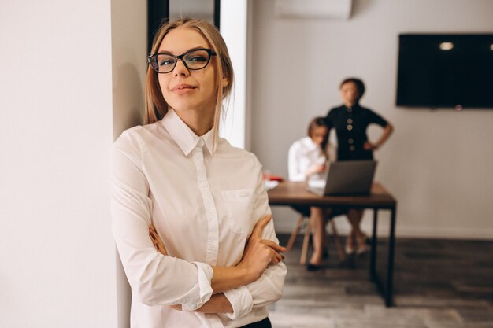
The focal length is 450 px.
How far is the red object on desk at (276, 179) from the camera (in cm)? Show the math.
Opposite edges: (267, 177), (284, 180)
Real span: about 14.6 cm
Span in pixels = sqrt((284 - 267)^2 + (180 - 177)^2) = 17 px
Distance = focal length * real span / span in pixels = 450 * 14.6 / 17 = 386.5 cm
